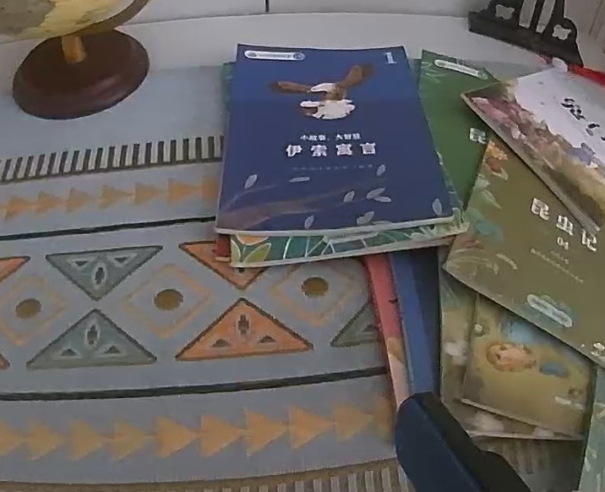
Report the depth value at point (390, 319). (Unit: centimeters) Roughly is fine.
34 centimeters.
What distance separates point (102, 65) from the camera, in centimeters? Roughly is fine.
44 centimeters.
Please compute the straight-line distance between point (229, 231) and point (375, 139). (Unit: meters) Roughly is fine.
0.14 meters.
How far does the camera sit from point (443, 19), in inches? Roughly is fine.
23 inches.
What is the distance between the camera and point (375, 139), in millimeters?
399 millimeters.
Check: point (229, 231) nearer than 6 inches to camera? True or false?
False.
